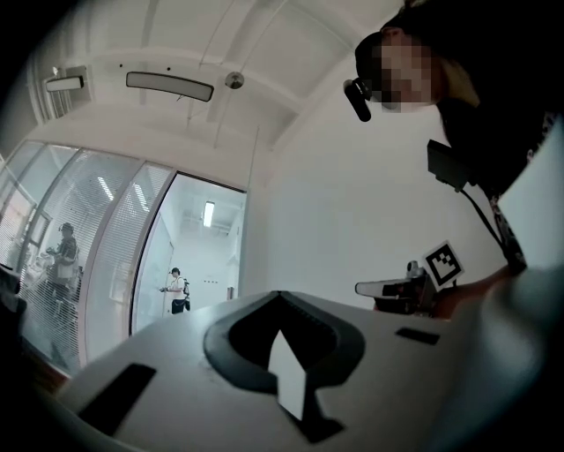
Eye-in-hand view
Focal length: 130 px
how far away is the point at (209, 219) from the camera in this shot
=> Roughly 342.8 cm
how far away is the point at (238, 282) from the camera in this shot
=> Roughly 117.7 cm
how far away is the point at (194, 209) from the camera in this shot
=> Roughly 402.2 cm
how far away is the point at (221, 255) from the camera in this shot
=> Roughly 481.0 cm
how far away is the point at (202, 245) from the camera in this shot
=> Roughly 451.9 cm
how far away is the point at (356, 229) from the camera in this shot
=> Roughly 65.6 cm
